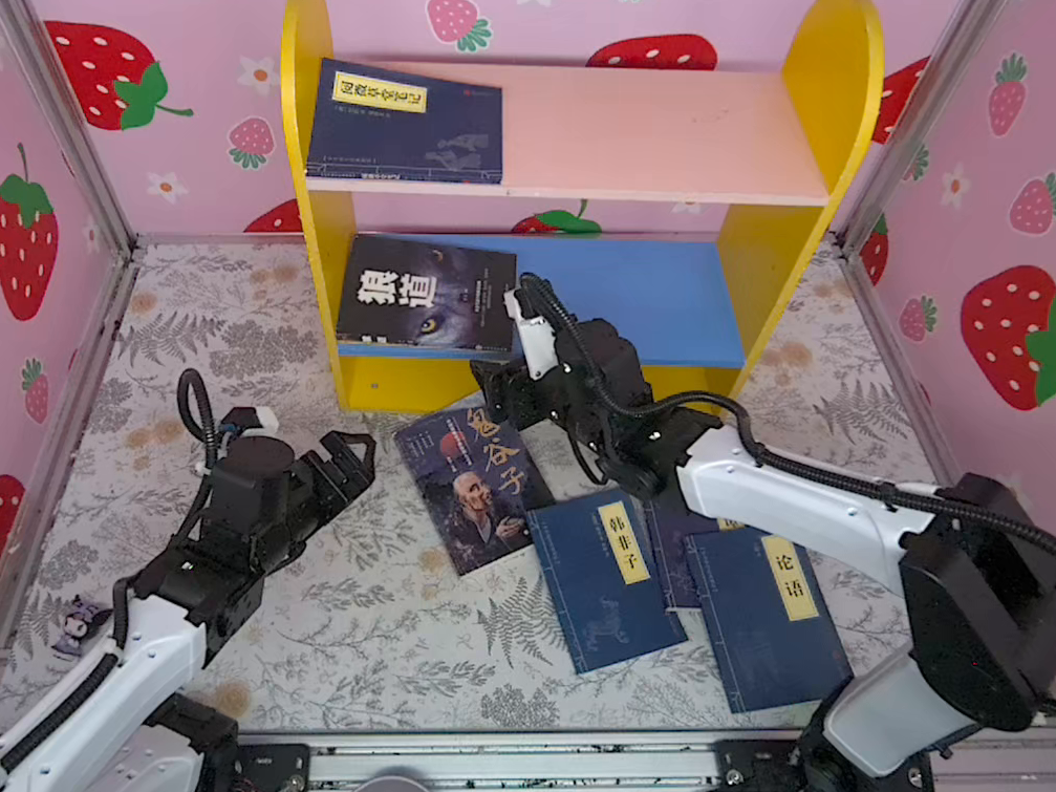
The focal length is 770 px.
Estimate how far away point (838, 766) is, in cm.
65.5
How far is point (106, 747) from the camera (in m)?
0.495
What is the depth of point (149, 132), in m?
1.124
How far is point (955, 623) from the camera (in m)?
0.445
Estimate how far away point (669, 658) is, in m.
0.835
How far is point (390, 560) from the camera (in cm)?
90.6
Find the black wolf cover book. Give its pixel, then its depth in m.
(394, 293), 0.941 m
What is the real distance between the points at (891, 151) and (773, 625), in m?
0.721
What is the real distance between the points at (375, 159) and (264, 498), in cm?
32.4
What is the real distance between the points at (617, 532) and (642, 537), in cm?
3.2
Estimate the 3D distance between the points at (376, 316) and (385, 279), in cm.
5.6
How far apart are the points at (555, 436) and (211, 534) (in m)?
0.504
